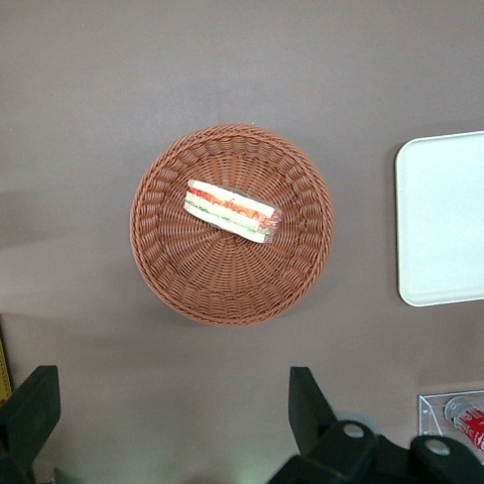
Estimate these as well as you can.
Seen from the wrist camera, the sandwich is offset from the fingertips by 1.9 in right.
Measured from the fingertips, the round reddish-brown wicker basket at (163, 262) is 17.5 in away.
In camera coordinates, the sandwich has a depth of 20.3 in.
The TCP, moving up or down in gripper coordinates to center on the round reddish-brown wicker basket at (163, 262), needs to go 1.8 in down.
